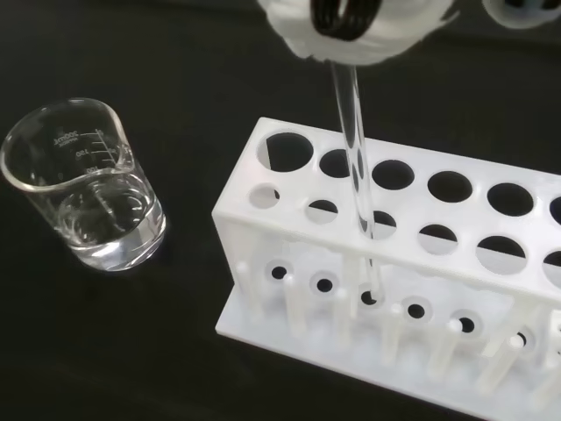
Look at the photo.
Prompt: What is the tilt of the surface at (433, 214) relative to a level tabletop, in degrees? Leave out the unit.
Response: 2

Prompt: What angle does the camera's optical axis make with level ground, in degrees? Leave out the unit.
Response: 55

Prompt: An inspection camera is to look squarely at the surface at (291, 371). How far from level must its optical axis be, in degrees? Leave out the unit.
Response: 90

